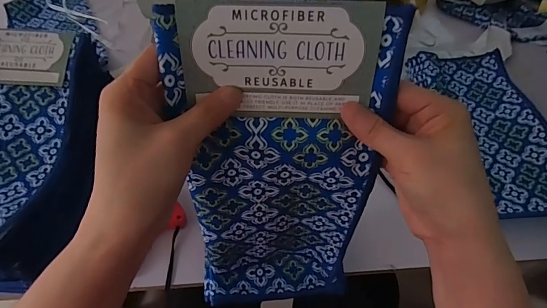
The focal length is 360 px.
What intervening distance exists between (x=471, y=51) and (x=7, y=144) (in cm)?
76.0

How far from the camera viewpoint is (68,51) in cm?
44.1

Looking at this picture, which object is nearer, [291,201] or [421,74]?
[291,201]

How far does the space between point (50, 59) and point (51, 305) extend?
0.346 m

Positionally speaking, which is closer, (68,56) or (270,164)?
(270,164)

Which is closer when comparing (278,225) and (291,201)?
(291,201)

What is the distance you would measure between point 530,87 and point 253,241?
66.6cm

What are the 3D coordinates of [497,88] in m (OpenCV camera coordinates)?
(0.362, -0.105, 0.579)

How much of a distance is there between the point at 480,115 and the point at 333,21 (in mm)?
445

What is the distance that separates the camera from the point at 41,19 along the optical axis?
0.742 metres

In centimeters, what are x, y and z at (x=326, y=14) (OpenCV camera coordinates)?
(3.0, -8.0, 20.6)

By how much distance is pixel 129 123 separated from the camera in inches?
7.95

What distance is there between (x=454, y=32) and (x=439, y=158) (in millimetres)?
665

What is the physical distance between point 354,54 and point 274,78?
51mm

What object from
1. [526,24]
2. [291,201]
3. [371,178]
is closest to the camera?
[371,178]

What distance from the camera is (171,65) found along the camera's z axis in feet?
0.713

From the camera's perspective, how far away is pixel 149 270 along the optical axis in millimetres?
429

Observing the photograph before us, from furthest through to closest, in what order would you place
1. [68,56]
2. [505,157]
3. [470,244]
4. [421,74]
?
[421,74] → [505,157] → [68,56] → [470,244]

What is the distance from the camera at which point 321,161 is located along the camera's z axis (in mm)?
255

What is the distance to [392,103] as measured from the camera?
0.232 meters

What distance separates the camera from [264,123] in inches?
9.66

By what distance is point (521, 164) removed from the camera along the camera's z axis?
0.490 metres

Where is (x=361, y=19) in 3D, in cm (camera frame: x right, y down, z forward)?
(5.1, -7.7, 20.7)
